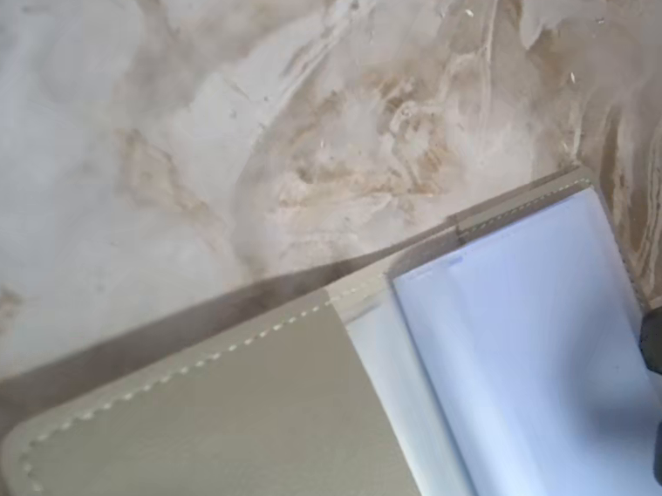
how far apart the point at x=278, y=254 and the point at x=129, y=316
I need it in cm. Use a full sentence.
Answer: The point at x=278, y=254 and the point at x=129, y=316 sit about 3.1 centimetres from each other.
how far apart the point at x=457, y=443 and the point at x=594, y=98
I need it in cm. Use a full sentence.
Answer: The point at x=457, y=443 and the point at x=594, y=98 sit about 11.4 centimetres from each other.
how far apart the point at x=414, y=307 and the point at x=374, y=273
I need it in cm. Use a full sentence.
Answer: The point at x=414, y=307 and the point at x=374, y=273 sit about 1.1 centimetres from each other.
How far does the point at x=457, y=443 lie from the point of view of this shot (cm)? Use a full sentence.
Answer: The range from the camera to the point at x=457, y=443 is 12.5 centimetres.
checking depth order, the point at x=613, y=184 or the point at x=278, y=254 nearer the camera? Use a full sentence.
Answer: Comparing how far the point at x=613, y=184 and the point at x=278, y=254 are from the camera, the nearer is the point at x=278, y=254.
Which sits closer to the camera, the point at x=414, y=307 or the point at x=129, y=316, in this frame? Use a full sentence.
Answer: Comparing how far the point at x=414, y=307 and the point at x=129, y=316 are from the camera, the nearer is the point at x=129, y=316.
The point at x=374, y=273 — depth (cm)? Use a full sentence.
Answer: The camera sees the point at x=374, y=273 at a depth of 12.6 centimetres.
